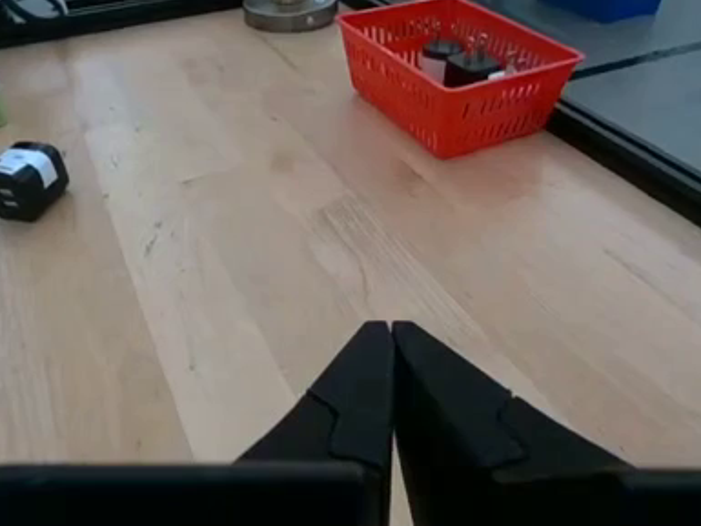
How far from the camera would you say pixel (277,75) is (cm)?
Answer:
Roughly 49.4 cm.
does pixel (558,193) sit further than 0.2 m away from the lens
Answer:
Yes.
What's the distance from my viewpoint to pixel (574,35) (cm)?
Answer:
Roughly 277.8 cm.
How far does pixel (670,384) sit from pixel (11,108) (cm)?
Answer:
Roughly 48.4 cm.
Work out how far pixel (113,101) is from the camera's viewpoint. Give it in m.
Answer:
Roughly 0.460 m.
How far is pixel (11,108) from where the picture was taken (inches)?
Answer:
Roughly 17.8 in.
